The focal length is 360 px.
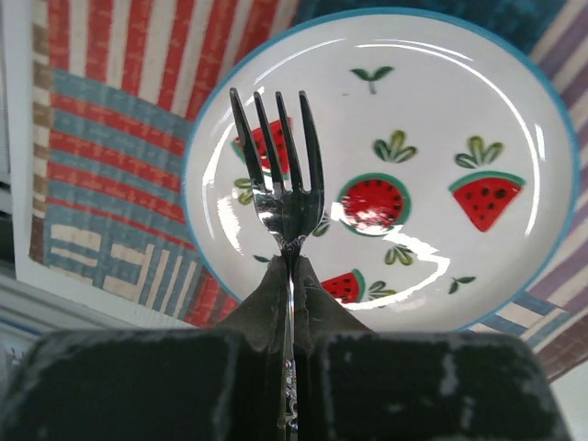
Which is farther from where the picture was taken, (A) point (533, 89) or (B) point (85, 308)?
(B) point (85, 308)

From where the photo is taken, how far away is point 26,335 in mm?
334

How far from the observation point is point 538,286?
229 millimetres

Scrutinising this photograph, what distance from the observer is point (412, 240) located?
21.4 cm

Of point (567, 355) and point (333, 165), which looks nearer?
point (333, 165)

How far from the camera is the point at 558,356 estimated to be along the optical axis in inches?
10.21

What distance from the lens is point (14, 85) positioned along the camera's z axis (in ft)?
0.674

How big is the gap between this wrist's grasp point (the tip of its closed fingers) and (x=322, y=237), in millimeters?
75

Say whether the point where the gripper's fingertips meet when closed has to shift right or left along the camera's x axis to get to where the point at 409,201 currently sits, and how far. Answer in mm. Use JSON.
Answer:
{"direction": "right", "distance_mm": 65}

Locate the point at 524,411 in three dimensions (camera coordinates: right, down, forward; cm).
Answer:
(1.9, 1.6, 3.0)

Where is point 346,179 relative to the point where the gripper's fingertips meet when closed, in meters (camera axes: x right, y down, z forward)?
(0.030, -0.042, 0.049)

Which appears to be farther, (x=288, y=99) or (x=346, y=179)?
(x=346, y=179)

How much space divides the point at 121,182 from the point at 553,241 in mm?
253

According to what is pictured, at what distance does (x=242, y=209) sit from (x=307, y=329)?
0.147 m

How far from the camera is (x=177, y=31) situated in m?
0.175

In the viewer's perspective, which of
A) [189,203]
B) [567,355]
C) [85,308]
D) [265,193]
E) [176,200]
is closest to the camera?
[265,193]

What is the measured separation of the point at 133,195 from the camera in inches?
9.08

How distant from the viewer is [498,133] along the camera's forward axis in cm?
17.2

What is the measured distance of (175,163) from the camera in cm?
21.5

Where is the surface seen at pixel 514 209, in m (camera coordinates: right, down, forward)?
(0.118, -0.006, 0.193)

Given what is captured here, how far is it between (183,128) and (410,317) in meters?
0.189

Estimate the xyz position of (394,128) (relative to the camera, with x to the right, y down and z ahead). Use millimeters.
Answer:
(49, -47, 179)

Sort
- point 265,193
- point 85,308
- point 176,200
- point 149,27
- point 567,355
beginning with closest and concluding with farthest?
point 265,193, point 149,27, point 176,200, point 567,355, point 85,308

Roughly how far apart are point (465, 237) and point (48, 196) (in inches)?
10.21

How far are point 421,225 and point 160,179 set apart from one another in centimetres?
16.1

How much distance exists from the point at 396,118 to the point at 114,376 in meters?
0.172

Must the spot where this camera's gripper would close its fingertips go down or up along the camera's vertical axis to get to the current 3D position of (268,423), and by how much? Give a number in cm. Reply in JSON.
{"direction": "down", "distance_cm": 1.8}
